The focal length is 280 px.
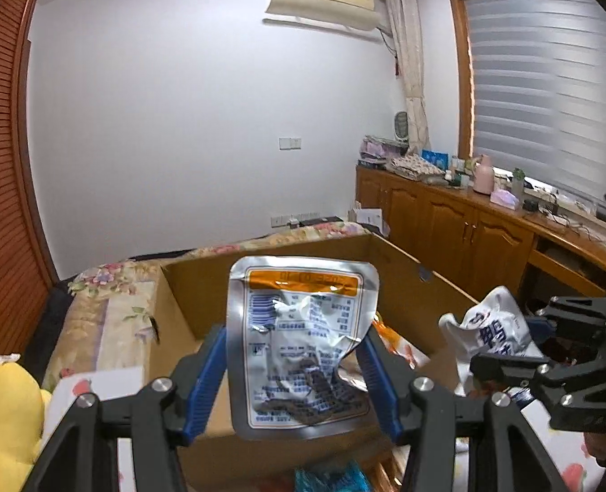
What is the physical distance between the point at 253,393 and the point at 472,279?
1618 mm

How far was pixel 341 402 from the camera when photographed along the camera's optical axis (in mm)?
99

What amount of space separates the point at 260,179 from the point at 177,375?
6.544ft

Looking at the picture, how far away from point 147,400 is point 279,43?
7.156ft

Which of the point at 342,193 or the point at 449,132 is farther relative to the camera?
the point at 342,193

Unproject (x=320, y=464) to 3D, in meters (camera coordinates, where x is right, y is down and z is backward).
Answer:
(0.018, 0.204, -0.198)

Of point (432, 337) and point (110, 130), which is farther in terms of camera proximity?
point (110, 130)

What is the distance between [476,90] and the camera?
4.779 feet

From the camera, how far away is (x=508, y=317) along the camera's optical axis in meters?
0.147

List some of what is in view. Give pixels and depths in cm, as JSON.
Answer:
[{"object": "crumpled silver snack pouch", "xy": [298, 344], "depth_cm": 10.3}, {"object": "wooden cabinet", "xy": [455, 222], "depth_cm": 142.6}, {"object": "open cardboard box", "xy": [189, 294], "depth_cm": 33.2}, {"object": "teal packet", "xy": [329, 482], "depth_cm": 17.3}]

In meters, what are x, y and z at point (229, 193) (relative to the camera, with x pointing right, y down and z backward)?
(-0.531, -0.387, -1.927)

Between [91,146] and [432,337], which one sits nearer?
[432,337]

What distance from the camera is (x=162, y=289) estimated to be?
27.7 cm

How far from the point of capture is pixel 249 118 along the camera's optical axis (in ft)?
5.806

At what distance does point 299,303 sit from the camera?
11.1cm

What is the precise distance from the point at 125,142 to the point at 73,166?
1.382ft

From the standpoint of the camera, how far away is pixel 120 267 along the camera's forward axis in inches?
40.23

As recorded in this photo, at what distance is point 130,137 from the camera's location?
1.470 m
